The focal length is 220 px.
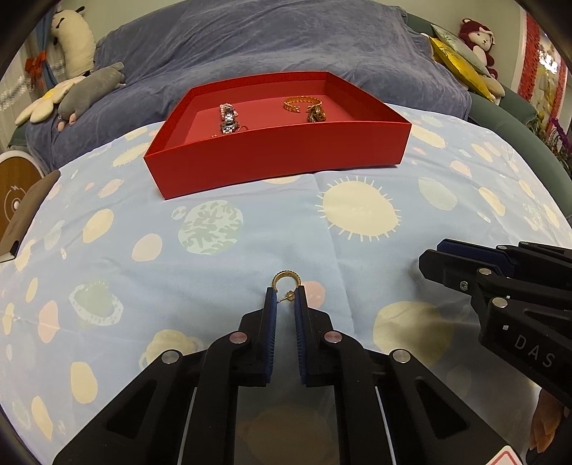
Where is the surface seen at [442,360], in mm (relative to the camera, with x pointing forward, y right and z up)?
(95, 93, -72)

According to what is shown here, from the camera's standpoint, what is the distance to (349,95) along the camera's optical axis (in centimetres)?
25.8

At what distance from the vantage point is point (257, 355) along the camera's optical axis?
7.1 centimetres

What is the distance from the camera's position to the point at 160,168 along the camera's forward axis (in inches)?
6.05

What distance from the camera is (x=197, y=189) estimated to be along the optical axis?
181 mm

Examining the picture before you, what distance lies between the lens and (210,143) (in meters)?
0.149

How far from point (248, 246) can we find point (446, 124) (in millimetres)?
448

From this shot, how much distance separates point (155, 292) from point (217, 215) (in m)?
0.075

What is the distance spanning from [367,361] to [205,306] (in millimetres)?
97

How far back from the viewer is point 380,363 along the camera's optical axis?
6.8 cm

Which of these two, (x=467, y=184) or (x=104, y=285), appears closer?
(x=104, y=285)

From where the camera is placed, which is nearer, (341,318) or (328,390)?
(328,390)

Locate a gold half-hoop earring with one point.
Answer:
(285, 281)

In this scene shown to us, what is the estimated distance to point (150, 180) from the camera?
0.201 metres

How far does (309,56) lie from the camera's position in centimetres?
65.1

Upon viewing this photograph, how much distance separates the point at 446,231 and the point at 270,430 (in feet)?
0.631

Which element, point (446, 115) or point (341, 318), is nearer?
point (341, 318)

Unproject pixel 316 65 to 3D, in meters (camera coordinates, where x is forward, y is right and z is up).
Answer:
(0.608, 0.103, 0.630)
